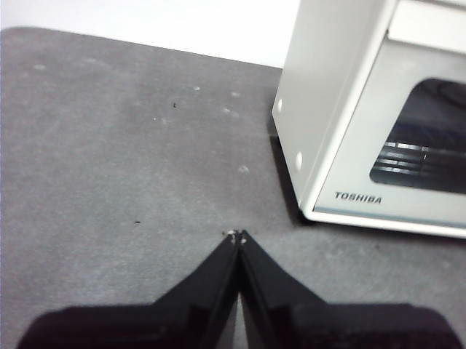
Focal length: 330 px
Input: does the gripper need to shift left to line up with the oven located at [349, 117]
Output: no
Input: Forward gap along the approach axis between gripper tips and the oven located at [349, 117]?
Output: The oven located at [349, 117] is 4.7 inches ahead.
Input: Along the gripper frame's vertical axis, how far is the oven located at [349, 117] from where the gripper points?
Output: The gripper should go 1.1 inches up.
